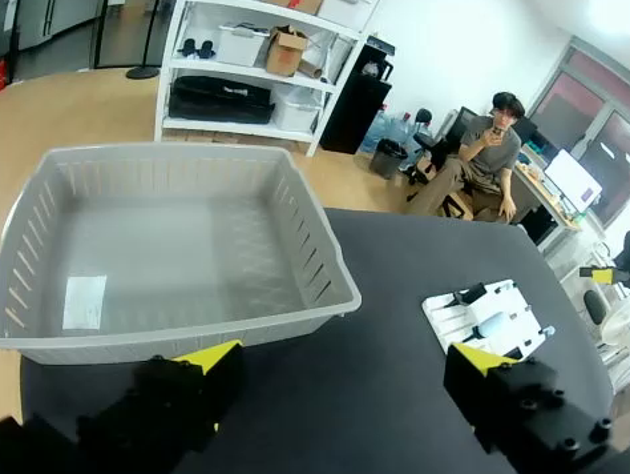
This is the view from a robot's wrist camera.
distance camera point (270, 21)
I need it in m. Use a full sentence.
Seen from the camera, point (270, 21) lies at a depth of 1.52 metres.
What depth does the camera see point (565, 224) at in m? Use a full sentence.
Point (565, 224) is at a depth of 1.46 metres.
Give me the direct distance from point (537, 87) to point (262, 396). I need it in m. Use a full sentence.
The direct distance between point (537, 87) and point (262, 396) works out to 3.76 metres.
I want to know how far point (399, 111) is from the camera. I need it in m. Use a full sentence.
Seen from the camera, point (399, 111) lies at a depth of 2.25 metres.
